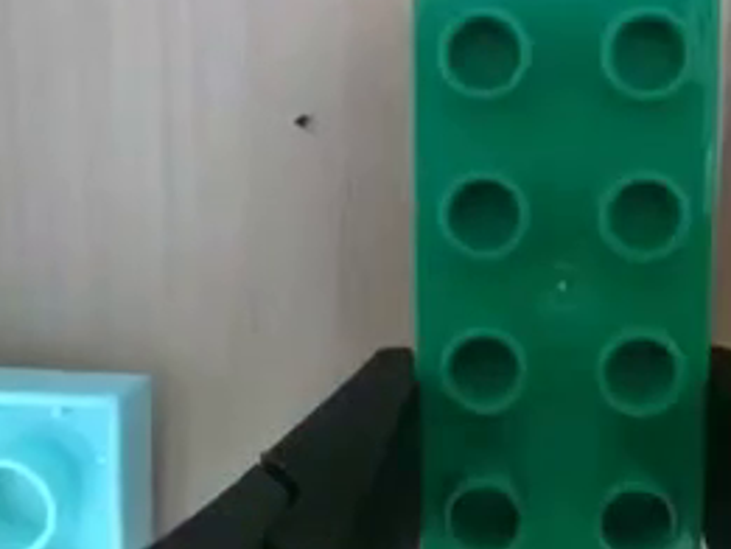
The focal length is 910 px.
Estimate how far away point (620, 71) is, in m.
0.091
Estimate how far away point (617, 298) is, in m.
0.093
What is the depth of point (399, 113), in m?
0.109
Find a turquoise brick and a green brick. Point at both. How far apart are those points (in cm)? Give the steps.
Turquoise brick: pixel (7, 449), depth ≈ 10.6 cm
Green brick: pixel (567, 68), depth ≈ 9.1 cm
Difference in the image plane ≈ 7.7 cm
Depth difference = 10.6 − 9.1 = 1.5 cm
Total distance = √(difference in the image plane² + depth difference²) = √(7.7² + 1.5²) = 7.8 cm
